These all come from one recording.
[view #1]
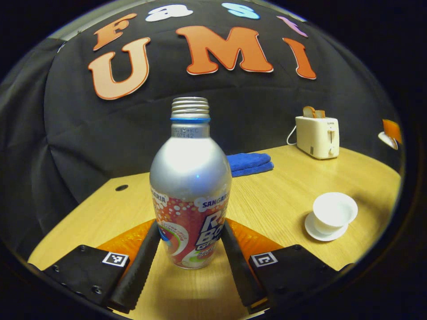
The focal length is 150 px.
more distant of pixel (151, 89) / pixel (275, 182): pixel (151, 89)
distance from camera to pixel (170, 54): 13 in
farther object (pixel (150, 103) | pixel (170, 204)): pixel (150, 103)
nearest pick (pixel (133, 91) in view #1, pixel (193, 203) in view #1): pixel (193, 203) in view #1
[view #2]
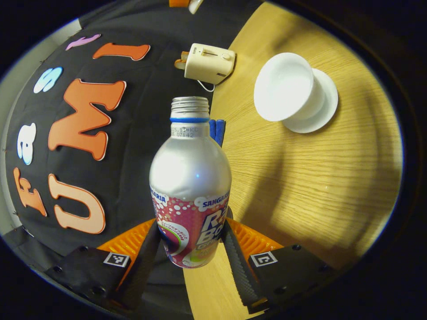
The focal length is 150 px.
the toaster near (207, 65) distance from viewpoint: 14 in
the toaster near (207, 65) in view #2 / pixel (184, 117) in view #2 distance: 16 in
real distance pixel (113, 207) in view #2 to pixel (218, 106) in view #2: 21 in
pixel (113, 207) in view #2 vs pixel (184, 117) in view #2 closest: pixel (184, 117) in view #2
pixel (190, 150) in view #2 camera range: 3 in
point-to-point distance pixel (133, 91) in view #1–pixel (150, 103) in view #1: 3 in
